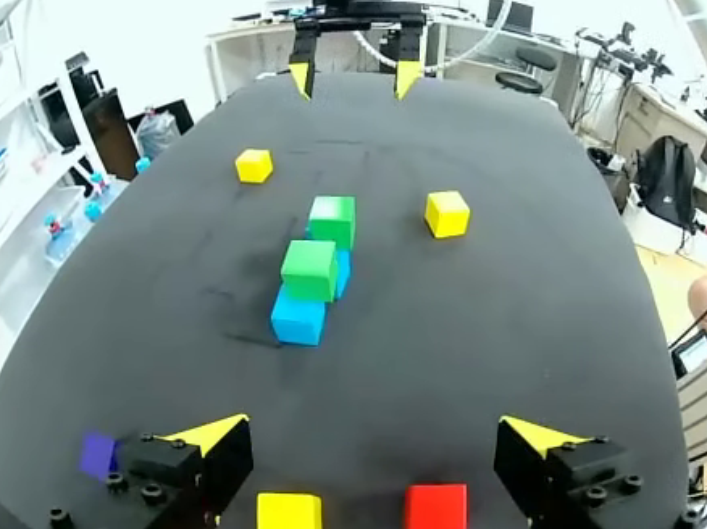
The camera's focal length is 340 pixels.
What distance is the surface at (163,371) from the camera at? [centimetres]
22.3 centimetres or so.

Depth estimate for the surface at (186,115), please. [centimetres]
181.4 centimetres from the camera.

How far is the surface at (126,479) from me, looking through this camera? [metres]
It's roughly 0.054 metres from the lens.

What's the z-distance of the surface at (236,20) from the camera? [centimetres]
Roughly 221.9 centimetres.

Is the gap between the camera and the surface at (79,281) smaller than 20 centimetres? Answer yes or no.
No.

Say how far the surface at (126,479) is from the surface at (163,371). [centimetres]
Just about 19.5 centimetres.

